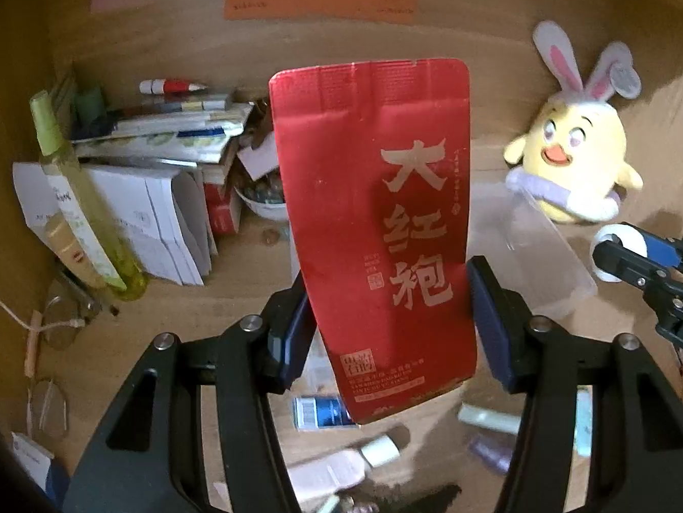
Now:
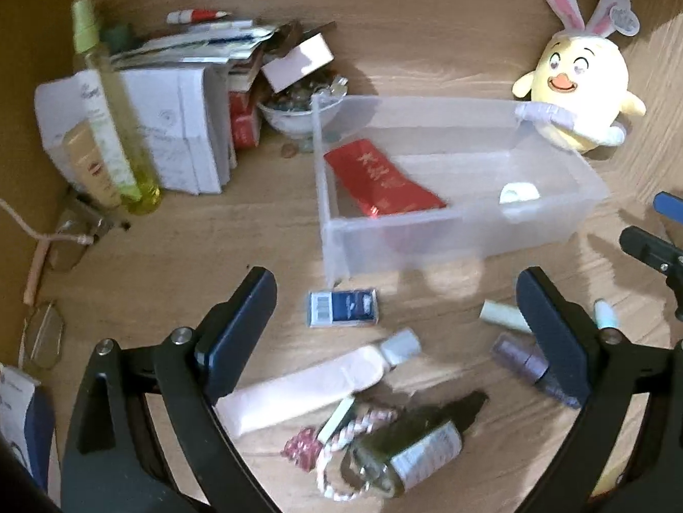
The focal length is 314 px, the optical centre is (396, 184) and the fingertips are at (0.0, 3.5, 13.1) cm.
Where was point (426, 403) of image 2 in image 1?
[405, 494]
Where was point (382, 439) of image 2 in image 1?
out of view
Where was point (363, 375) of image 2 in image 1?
[346, 476]
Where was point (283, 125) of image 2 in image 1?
[262, 213]
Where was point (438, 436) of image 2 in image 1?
out of view
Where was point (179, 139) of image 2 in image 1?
[156, 239]
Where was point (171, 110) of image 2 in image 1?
[144, 212]
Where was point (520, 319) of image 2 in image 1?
[495, 422]
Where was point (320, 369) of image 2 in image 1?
[307, 467]
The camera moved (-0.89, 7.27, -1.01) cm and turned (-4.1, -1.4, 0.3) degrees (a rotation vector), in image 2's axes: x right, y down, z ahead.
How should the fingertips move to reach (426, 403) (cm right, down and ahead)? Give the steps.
In image 1: (405, 494)
Lens distortion: too large to triangulate
Estimated depth ≈ 17.2 cm
Right of the camera ≈ 2.0 cm
Down from the camera ≈ 14.7 cm
Offset = (right, down, depth) - fingertips = (2.0, 14.7, 17.2) - (0.0, 3.5, 13.1) = (2.0, 11.2, 4.1) cm
Between the fingers? no
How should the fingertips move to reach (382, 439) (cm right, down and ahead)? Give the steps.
In image 1: out of view, so can't triangulate
Estimated depth ≈ 12.0 cm
Right of the camera ≈ -0.8 cm
Down from the camera ≈ 12.9 cm
Offset = (right, down, depth) - fingertips = (-0.8, 12.9, 12.0) - (0.0, 3.5, 13.1) = (-0.8, 9.4, -1.1) cm
Between the fingers? no
